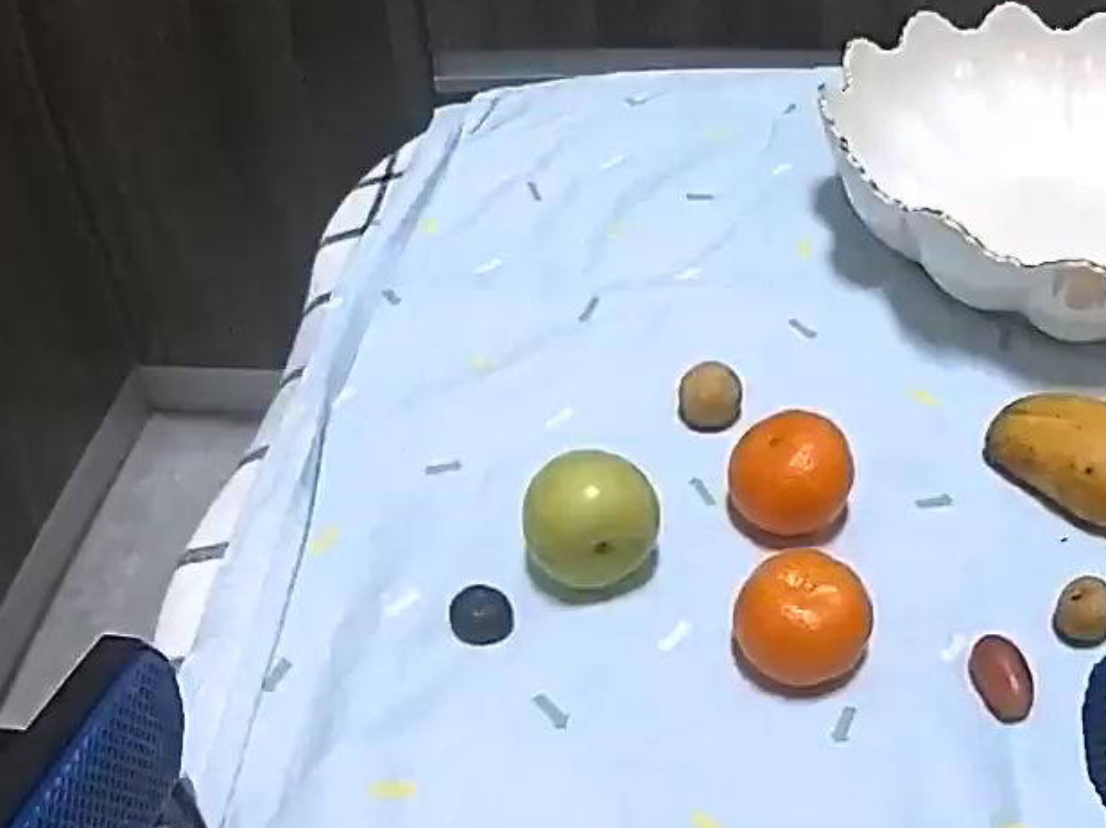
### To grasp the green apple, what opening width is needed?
4.6cm

